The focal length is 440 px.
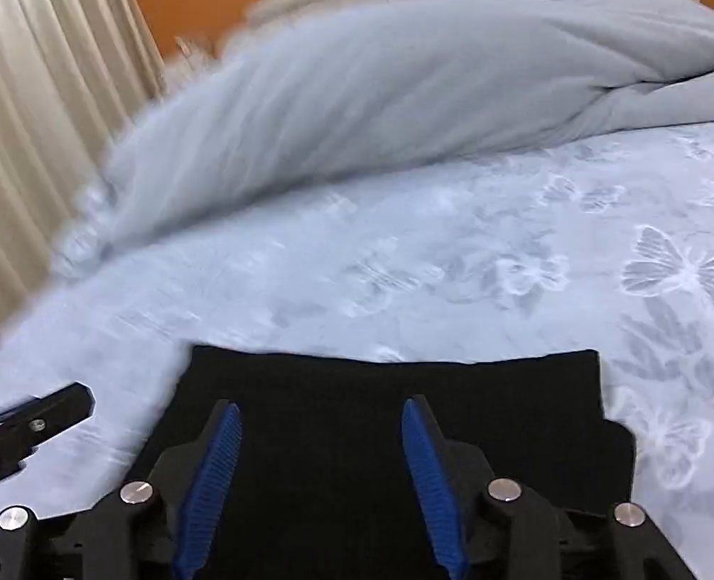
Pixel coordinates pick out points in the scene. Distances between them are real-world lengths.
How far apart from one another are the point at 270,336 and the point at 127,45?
2.06 m

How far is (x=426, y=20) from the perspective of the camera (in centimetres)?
54.9

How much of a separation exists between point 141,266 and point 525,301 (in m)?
0.63

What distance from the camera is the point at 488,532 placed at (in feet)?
0.23

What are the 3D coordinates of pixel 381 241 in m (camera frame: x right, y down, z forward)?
(0.029, -0.057, 0.503)

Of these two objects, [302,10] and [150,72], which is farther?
[150,72]

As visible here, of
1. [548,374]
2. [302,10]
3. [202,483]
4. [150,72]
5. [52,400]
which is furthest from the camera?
[150,72]

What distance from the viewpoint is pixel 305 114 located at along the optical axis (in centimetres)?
61.6

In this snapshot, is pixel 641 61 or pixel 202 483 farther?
pixel 641 61

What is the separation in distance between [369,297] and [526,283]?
5.86 inches

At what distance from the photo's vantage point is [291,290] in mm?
471

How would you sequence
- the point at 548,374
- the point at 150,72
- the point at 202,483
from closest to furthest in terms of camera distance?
the point at 202,483
the point at 548,374
the point at 150,72

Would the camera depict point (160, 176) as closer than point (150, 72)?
Yes

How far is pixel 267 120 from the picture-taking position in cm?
63.2

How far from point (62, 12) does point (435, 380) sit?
2112 mm

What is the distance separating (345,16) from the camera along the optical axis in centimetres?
60.4

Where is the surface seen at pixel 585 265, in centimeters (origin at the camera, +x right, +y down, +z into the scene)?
(20.5, -2.2, 35.4)

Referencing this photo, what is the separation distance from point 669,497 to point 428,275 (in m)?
0.29

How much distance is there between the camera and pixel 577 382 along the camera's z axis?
0.20 metres

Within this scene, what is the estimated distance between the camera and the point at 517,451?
0.19 m

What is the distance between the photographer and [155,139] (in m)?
0.71

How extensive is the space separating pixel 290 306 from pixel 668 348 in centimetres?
35.2

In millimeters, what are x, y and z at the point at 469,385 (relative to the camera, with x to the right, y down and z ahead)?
(60, 50, 222)
